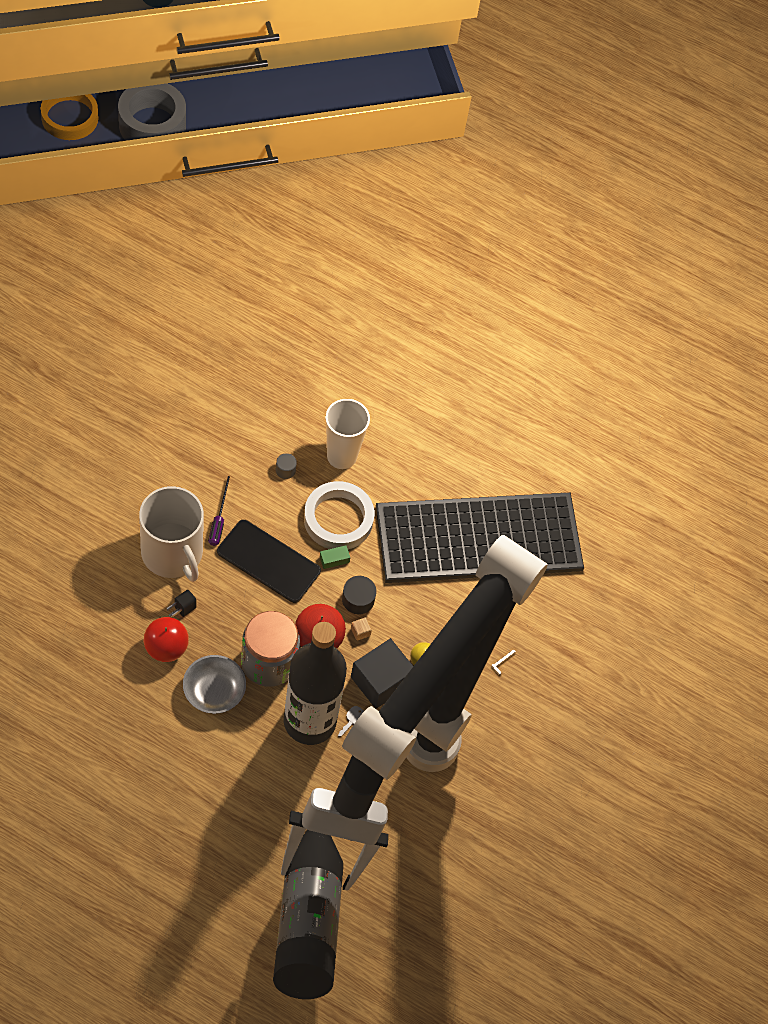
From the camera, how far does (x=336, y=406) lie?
9.247ft

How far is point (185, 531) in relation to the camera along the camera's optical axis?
9.221 ft

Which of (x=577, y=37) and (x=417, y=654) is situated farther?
(x=577, y=37)

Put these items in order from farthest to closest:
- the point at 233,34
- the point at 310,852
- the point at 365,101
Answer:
the point at 365,101, the point at 233,34, the point at 310,852

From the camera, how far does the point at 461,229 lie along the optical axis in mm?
3127

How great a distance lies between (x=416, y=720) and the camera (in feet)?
7.520

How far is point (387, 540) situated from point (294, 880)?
58.8cm

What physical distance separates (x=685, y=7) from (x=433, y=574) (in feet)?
4.137

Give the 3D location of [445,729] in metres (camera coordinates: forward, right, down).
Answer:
(2.568, 0.084, 0.295)

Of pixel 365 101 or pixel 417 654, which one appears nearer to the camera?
pixel 417 654

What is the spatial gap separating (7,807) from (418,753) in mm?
571

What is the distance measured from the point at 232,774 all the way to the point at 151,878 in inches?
7.26

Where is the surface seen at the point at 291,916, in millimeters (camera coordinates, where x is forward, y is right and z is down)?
(2403, -118, 514)

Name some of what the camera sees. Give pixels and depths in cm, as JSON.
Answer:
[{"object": "bottle", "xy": [315, 688], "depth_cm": 250.5}, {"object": "keyboard", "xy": [471, 530], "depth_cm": 284.2}]

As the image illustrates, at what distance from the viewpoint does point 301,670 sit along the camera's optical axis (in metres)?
2.500

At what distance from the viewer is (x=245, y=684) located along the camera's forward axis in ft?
8.800

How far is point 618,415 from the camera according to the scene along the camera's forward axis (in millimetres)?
2984

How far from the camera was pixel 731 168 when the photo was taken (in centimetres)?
324.2
